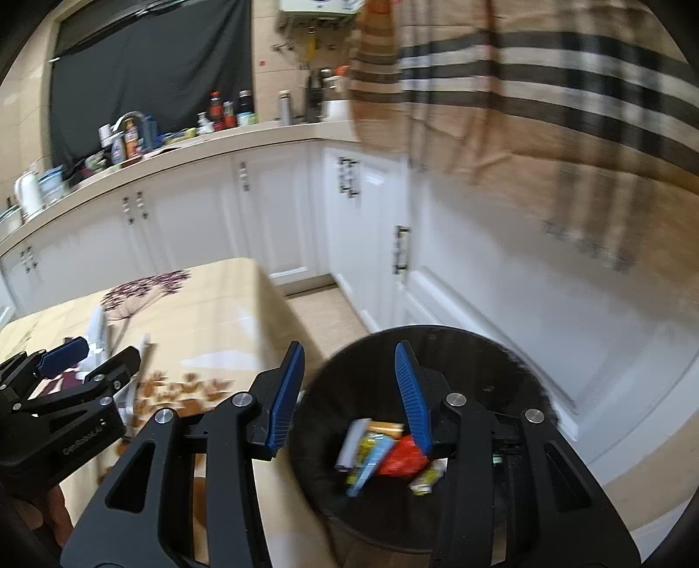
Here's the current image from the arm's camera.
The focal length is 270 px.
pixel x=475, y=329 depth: 42.5 cm
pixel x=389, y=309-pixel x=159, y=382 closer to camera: pixel x=159, y=382
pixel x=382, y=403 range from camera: 34.0 cm
